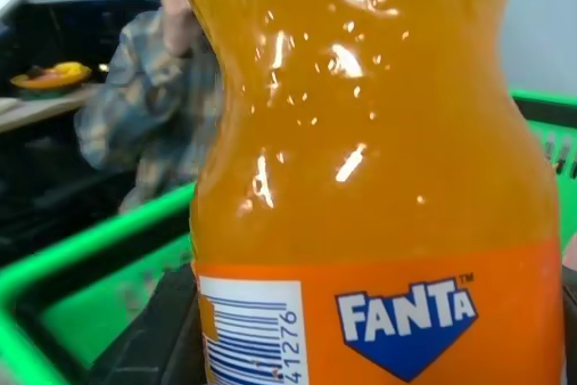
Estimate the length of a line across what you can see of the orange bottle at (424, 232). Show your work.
Real size ≈ 5.7 cm
Endpoints: (193, 244), (559, 226)
Size in pixels = √((559 − 193)² + (244 − 226)²) = 366 px
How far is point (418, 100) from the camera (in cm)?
6.4
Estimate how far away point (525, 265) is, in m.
0.06
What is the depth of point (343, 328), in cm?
5.9
